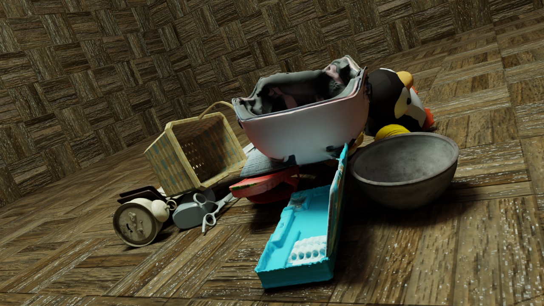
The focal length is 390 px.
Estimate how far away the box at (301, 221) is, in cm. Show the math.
Edge pixels: (345, 144), (326, 281)
Actual span ≈ 19.1 cm
Apparent span = √((345 − 326)² + (281 − 144)²) = 138 px
Depth = focal length × actual span ÷ apparent span = 390 × 19.1 ÷ 138 = 54.0 cm
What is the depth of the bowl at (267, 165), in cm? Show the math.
Edge pixels: (240, 173), (296, 164)
Actual span ≈ 11.3 cm
Apparent span = √((296 − 240)² + (173 − 164)²) = 57 px
Depth = focal length × actual span ÷ apparent span = 390 × 11.3 ÷ 57 = 77.3 cm
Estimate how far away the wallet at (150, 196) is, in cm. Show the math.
Edge pixels: (119, 194), (169, 217)
Actual span ≈ 11.6 cm
Apparent span = √((169 − 119)² + (217 − 194)²) = 55 px
Depth = focal length × actual span ÷ apparent span = 390 × 11.6 ÷ 55 = 82.3 cm
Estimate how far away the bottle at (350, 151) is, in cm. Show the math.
Edge pixels: (325, 164), (364, 134)
Actual span ≈ 10.6 cm
Apparent span = √((364 − 325)² + (164 − 134)²) = 49 px
Depth = focal length × actual span ÷ apparent span = 390 × 10.6 ÷ 49 = 84.4 cm
